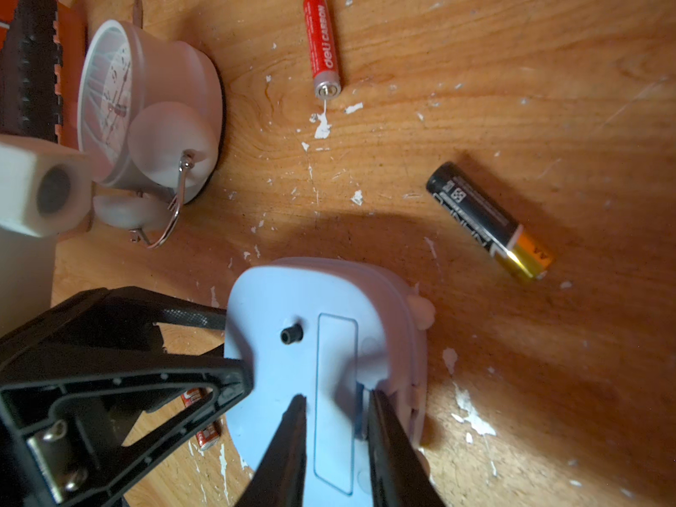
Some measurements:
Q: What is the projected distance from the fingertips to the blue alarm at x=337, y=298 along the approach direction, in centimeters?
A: 2.2 cm
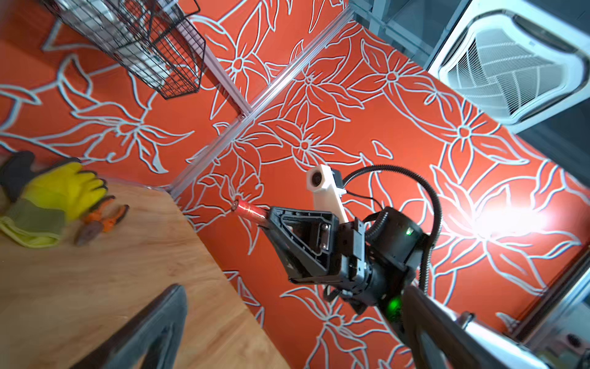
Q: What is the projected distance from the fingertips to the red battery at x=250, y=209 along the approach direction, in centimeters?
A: 11.5 cm
